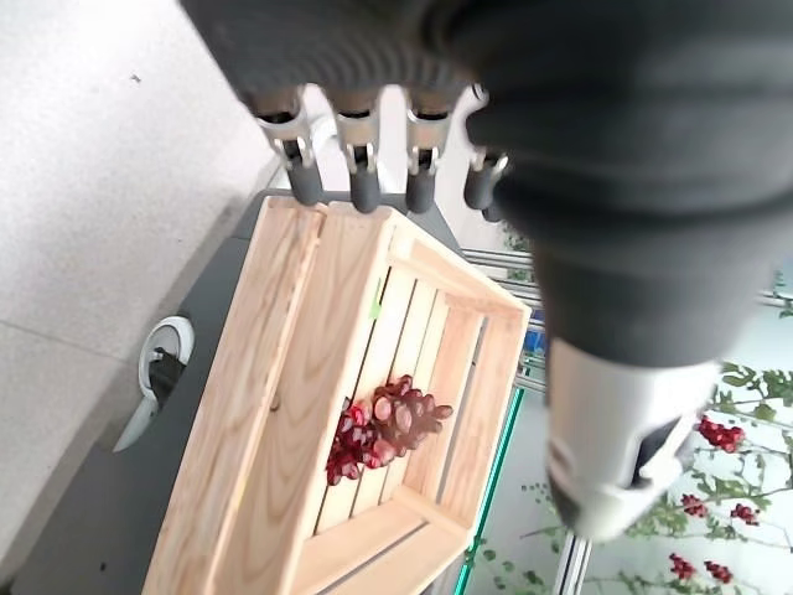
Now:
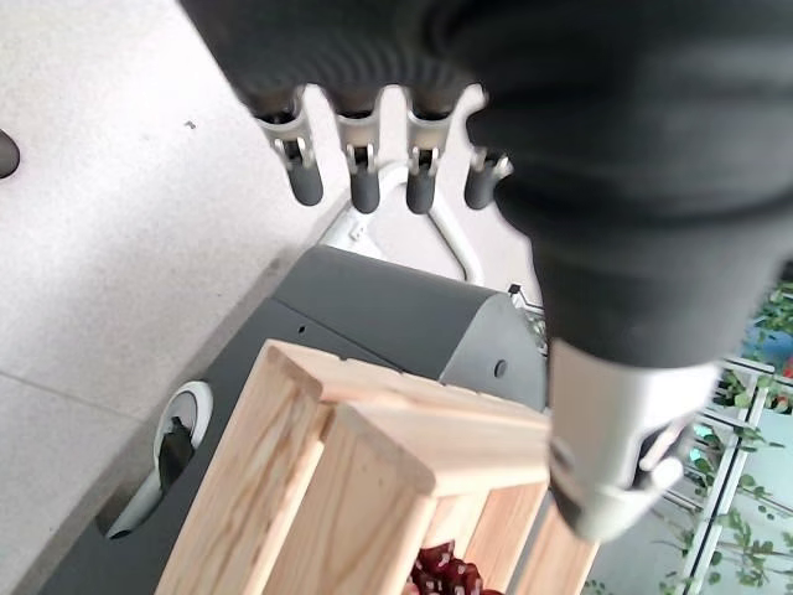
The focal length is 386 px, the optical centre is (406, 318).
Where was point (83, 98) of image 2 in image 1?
[36, 55]
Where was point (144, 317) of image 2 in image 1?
[113, 261]
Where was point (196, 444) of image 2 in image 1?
[185, 361]
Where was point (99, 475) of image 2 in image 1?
[89, 413]
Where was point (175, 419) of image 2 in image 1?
[158, 349]
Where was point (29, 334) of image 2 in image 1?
[7, 278]
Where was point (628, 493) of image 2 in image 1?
on the gripper
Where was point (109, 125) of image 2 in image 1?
[61, 80]
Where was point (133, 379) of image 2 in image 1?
[110, 320]
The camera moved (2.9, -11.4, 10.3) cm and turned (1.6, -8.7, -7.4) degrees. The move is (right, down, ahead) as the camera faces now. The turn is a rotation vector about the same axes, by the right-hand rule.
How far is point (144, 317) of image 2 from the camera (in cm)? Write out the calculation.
Same point in image 1: (113, 261)
Lens distortion: small
Without the rotation = (113, 261) rotated by (-1.6, 8.7, 7.4) degrees = (205, 247)
Parallax in y = 247 − 317 = -70 px
Pixels from centre = 247 − 318 = -71 px
Depth = (focal length × move down − pixels from centre × move ahead) ÷ parallax = (386 × (-11.4) − (-71) × 10.3) ÷ (-70) = (-4400.4 − (-731.3)) ÷ (-70) = -3669.1 ÷ (-70) = 52.4 cm
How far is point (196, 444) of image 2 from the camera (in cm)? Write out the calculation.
Same point in image 1: (185, 361)
Lens distortion: small
Without the rotation = (185, 361) rotated by (-1.6, 8.7, 7.4) degrees = (253, 345)
Parallax in y = 345 − 444 = -99 px
Pixels from centre = 345 − 318 = 27 px
Depth = (focal length × move down − pixels from centre × move ahead) ÷ parallax = (386 × (-11.4) − 27 × 10.3) ÷ (-99) = (-4400.4 − 278.1) ÷ (-99) = -4678.5 ÷ (-99) = 47.3 cm
